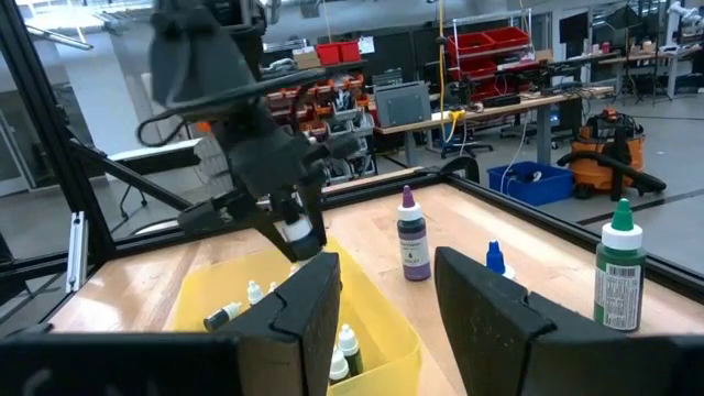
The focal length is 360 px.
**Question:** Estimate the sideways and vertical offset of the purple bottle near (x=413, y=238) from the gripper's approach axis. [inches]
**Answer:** Aligning the claw with the purple bottle near (x=413, y=238) in gripper coordinates takes 2.4 in to the right and 5.4 in down.

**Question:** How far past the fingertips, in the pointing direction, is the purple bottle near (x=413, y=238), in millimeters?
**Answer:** Along where the gripper points, the separation between its tips and the purple bottle near (x=413, y=238) is 289 mm.

